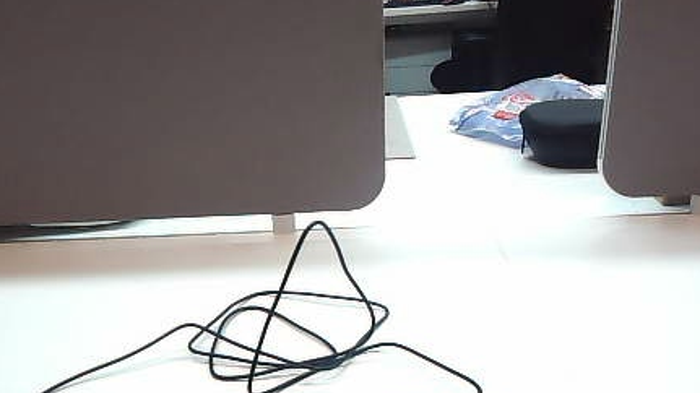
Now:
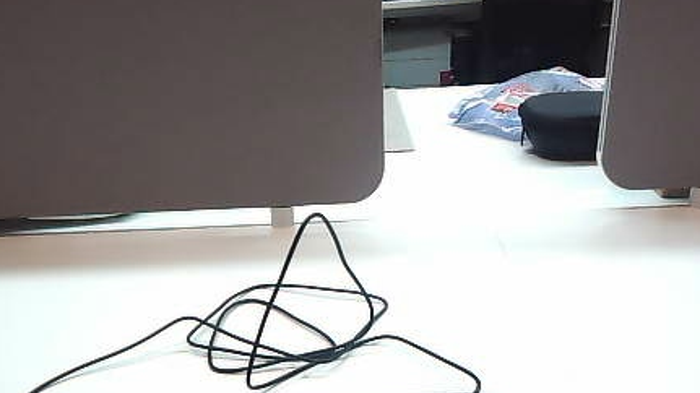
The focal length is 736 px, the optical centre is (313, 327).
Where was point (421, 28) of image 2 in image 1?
[423, 35]
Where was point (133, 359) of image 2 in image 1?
[135, 366]
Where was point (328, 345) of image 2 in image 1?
[330, 352]
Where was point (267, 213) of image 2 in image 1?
[268, 220]
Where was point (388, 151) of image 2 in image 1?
[390, 158]
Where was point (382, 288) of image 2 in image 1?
[383, 295]
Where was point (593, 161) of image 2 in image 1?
[594, 169]
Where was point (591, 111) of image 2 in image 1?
[591, 119]
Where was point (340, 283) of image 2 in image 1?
[341, 290]
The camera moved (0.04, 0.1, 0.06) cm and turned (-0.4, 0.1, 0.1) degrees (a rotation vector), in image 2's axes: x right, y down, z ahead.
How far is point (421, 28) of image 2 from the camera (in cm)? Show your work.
Match in image 1: (423, 35)
Lens distortion: small
With the camera's turn undone = (423, 35) rotated by (0.4, -0.1, -0.1) degrees = (421, 29)
Parallax in y = 29 − 28 = 1 px, too small to triangulate
Depth by eye ≈ 370.4 cm
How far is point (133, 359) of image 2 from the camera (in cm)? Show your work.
Match in image 1: (135, 366)
Lens distortion: small
With the camera's turn undone = (135, 366) rotated by (0.4, -0.1, -0.1) degrees = (134, 361)
Parallax in y = 361 − 359 = 2 px, too small to triangulate
Depth by eye ≈ 50.4 cm
